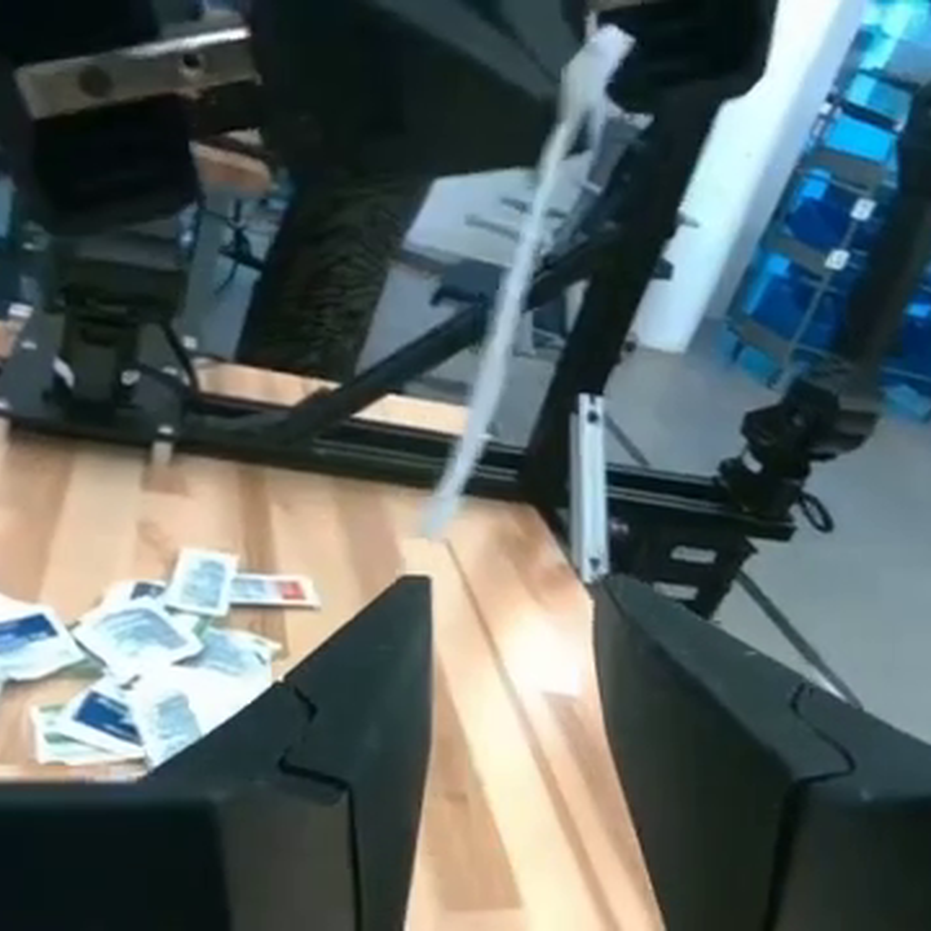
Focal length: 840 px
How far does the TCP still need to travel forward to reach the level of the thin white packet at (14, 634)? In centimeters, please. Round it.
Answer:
About 26 centimeters.
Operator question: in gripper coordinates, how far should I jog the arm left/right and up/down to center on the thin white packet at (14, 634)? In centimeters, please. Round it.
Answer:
Move 22 centimeters to the left and 16 centimeters down.
